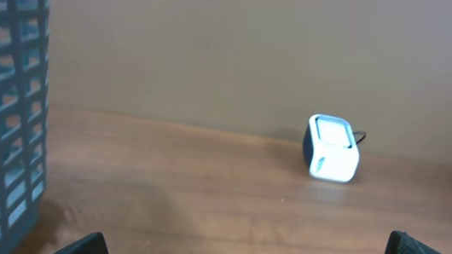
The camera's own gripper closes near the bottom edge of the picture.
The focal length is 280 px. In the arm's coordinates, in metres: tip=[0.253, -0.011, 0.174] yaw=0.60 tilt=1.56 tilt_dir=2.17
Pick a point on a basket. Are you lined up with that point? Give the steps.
Basket: at (11, 15)
Going straight down, the gripper lands: below the picture
Offset right in the picture ≈ -0.183 m
Offset up in the picture ≈ 0.153 m
Picture right, in the arm's axes = (cos(yaw), sin(yaw)) = (cos(0.60), sin(0.60)) = (0.825, 0.565)
Picture up, in the arm's axes = (-sin(yaw), cos(yaw)) = (-0.565, 0.825)
Move = offset right · picture right + offset up · picture up = -0.183 · (0.825, 0.565) + 0.153 · (-0.565, 0.825) = (-0.237, 0.023) m
Goal = tip + move = (0.253, -0.011) + (-0.237, 0.023) = (0.016, 0.012) m
Distance to move = √((-0.237)² + 0.023²) = 0.238 m
Lined up (within 0.02 m)? 0.238 ≥ 0.02, so no
